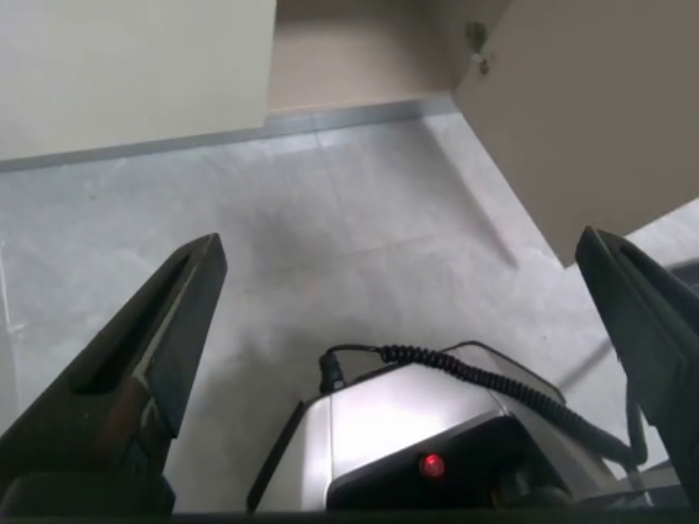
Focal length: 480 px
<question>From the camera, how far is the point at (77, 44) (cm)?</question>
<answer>50 cm</answer>
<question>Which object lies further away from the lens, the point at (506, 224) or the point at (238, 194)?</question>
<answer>the point at (506, 224)</answer>
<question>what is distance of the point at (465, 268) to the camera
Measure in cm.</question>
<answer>96 cm</answer>
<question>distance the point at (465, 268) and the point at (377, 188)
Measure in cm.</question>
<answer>24 cm</answer>
